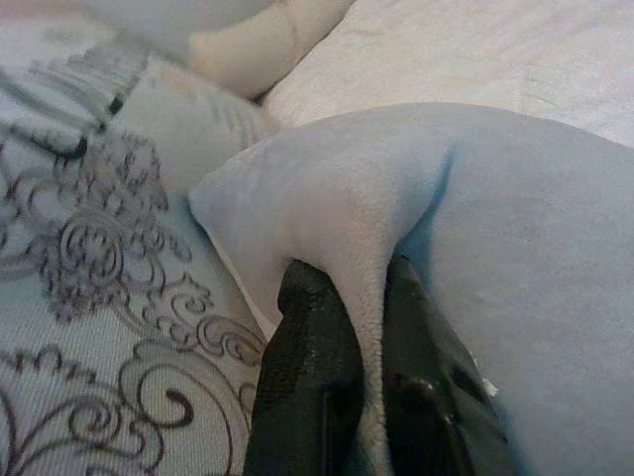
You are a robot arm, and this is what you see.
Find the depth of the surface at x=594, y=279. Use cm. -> Approximately 8.7 cm.
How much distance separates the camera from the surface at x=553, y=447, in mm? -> Approximately 66 mm.
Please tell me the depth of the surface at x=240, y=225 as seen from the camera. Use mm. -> Approximately 151 mm.
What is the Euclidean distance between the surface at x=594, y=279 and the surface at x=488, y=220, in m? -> Approximately 0.027 m.
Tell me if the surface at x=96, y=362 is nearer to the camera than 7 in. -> Yes.
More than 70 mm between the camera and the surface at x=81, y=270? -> Yes.
